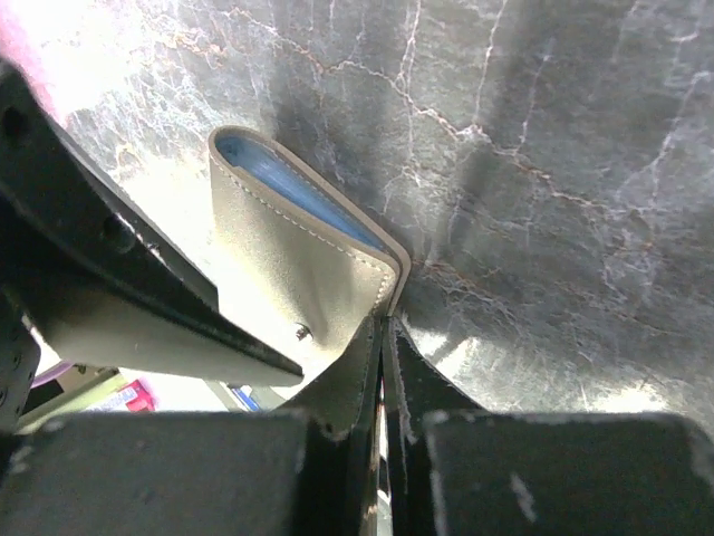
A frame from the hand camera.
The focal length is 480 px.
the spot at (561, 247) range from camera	3.8 inches.
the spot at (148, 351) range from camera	5.5 inches.
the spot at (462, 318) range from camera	5.2 inches.
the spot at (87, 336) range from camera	5.3 inches.
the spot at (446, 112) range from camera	4.1 inches.
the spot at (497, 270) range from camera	4.5 inches.
